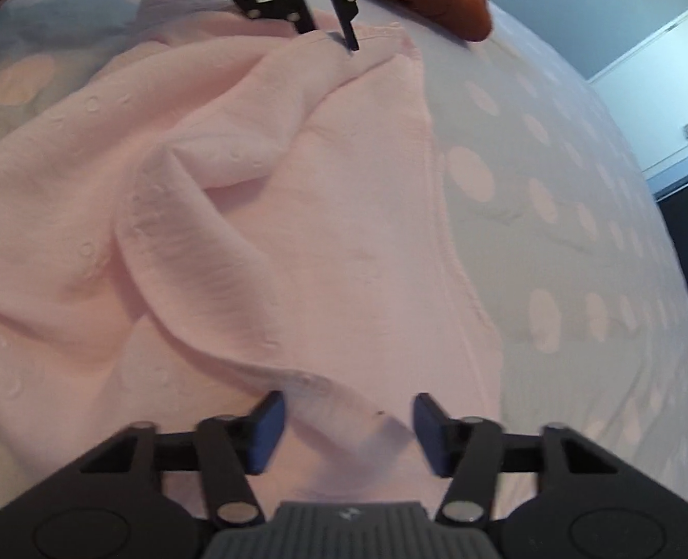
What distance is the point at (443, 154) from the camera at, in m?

0.386 m.

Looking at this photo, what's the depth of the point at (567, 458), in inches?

2.7 in.

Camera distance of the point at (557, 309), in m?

0.399 m.

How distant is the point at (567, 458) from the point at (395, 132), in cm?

31.4 cm.

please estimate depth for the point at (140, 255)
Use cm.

13.6 cm.

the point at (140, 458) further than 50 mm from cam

Yes.

